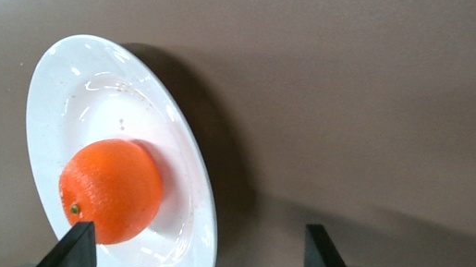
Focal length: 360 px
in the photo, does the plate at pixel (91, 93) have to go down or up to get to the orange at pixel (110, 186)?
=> Down
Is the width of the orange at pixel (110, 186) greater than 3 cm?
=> Yes
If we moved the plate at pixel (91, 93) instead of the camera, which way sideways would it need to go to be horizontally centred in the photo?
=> Right
